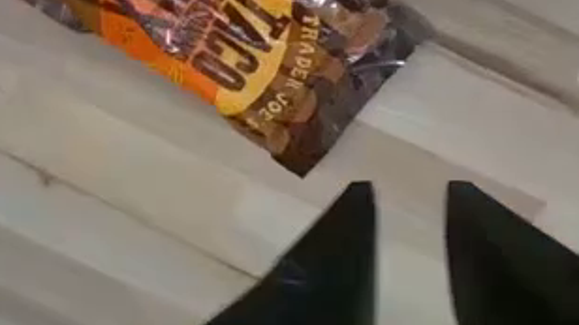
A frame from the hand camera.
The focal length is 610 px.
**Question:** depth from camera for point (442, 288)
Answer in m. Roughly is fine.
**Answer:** around 0.24 meters

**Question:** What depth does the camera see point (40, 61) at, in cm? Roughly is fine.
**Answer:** around 25 centimeters

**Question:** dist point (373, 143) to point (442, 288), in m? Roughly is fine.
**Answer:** around 0.07 meters

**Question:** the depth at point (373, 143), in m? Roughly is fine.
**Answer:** around 0.21 meters

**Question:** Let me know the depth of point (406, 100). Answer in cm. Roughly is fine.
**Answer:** around 20 centimeters

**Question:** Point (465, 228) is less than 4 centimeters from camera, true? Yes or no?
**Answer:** no

